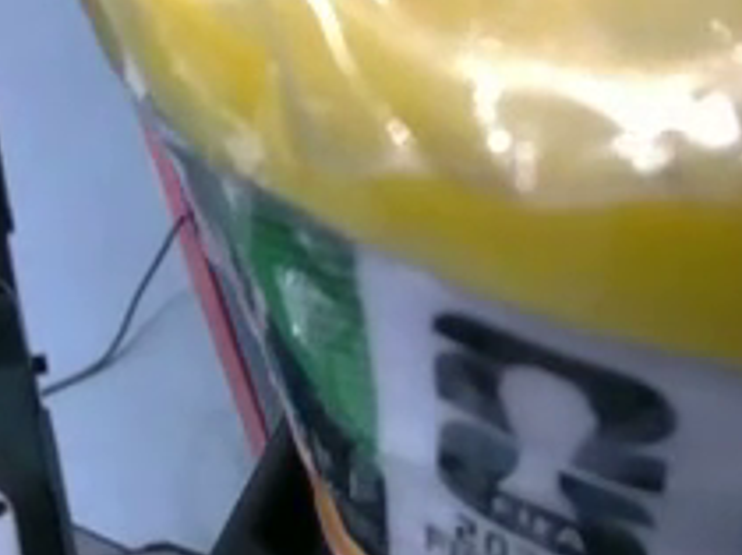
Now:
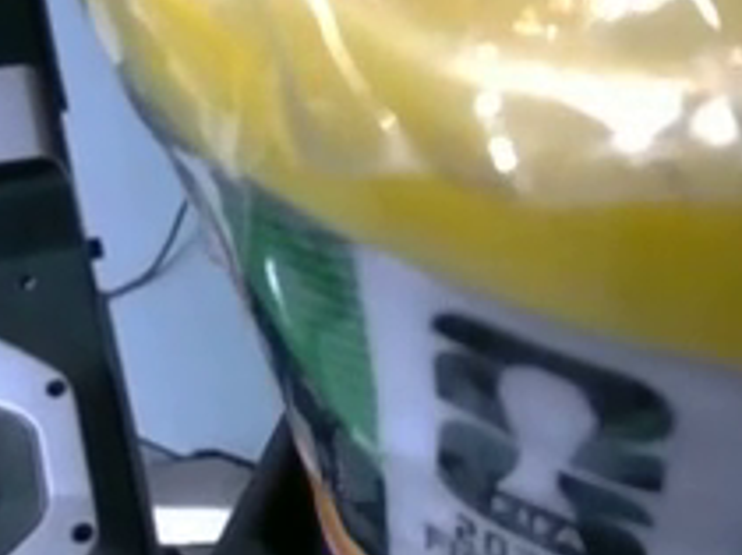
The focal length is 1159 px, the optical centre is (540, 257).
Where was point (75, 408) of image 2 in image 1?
[15, 528]
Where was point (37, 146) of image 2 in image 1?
out of view
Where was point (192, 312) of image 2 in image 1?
[145, 402]
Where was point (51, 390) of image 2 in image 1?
out of view
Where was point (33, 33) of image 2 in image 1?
out of view
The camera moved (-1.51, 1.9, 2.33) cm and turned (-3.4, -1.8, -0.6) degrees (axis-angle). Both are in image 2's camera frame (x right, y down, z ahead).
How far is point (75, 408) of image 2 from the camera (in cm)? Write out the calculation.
Same point in image 1: (15, 528)
Lens distortion: small
Corrected for the turn = (15, 528) rotated by (3.4, 1.8, 0.6) degrees = (62, 448)
Parallax in y = 448 - 408 = 40 px
Pixels from centre = 448 - 257 = 191 px
Depth = (focal length * move down - pixels from centre * move ahead) / parallax = (1159 * 1.9 - 191 * 2.33) / 40 = (2202.1 - 445.03) / 40 = 1757.07 / 40 = 43.9 cm
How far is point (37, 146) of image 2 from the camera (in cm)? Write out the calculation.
Same point in image 1: out of view, so can't triangulate
Estimated depth ≈ 48.3 cm
